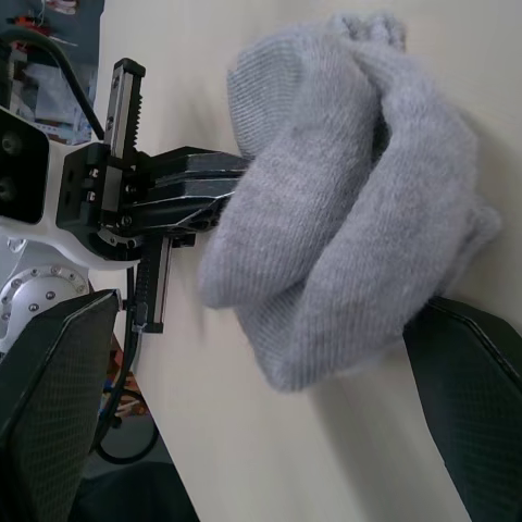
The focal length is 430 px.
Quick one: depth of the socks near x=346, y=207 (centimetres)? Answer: approximately 7.7 centimeters
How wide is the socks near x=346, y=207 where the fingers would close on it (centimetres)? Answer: approximately 5.9 centimeters
